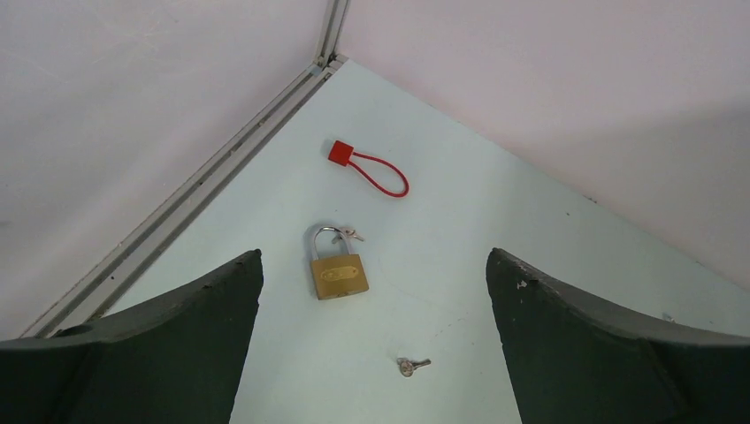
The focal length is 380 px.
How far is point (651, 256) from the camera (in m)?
0.740
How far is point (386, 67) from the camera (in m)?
0.749
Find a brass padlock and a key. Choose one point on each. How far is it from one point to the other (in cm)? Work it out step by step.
Brass padlock: pixel (340, 277), depth ≈ 47.6 cm
Key: pixel (407, 366), depth ≈ 46.3 cm
Difference across the image ≈ 13.4 cm
Depth difference = 47.6 − 46.3 = 1.3 cm
Straight-line distance = √(difference across the image² + depth difference²) = √(13.4² + 1.3²) = 13.5 cm
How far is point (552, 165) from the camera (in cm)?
76.1
